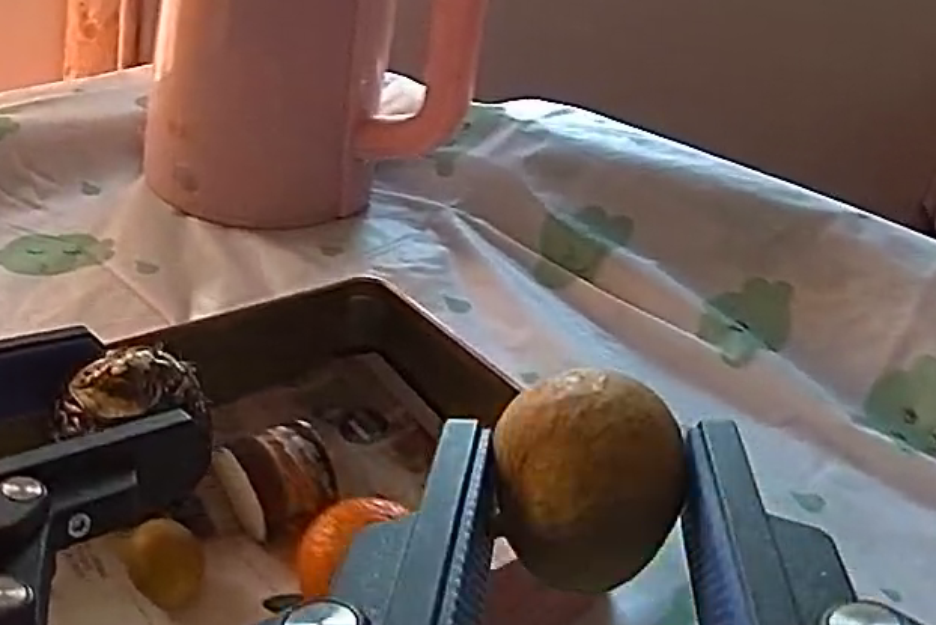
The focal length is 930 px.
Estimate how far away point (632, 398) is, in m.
0.11
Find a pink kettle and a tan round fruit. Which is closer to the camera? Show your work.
Pink kettle: pixel (271, 92), depth ≈ 45.4 cm
Tan round fruit: pixel (589, 452), depth ≈ 10.6 cm
Depths: 10.6 < 45.4
Closer: tan round fruit
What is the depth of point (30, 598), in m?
0.11
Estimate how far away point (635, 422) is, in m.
0.11
